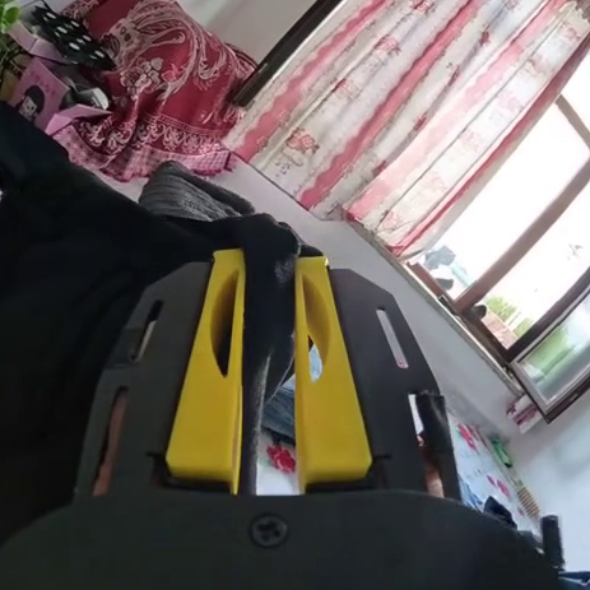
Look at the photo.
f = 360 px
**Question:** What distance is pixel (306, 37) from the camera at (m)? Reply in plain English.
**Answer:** In this image, the depth of pixel (306, 37) is roughly 1.554 m.

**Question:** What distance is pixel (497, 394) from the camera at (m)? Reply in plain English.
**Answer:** In this image, the depth of pixel (497, 394) is roughly 2.243 m.

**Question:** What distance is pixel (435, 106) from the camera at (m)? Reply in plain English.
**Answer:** In this image, the depth of pixel (435, 106) is roughly 1.785 m.

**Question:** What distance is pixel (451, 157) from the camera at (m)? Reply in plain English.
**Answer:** In this image, the depth of pixel (451, 157) is roughly 1.902 m.

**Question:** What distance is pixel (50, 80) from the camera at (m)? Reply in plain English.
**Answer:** In this image, the depth of pixel (50, 80) is roughly 0.825 m.

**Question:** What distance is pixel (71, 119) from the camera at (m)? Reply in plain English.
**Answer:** In this image, the depth of pixel (71, 119) is roughly 0.923 m.

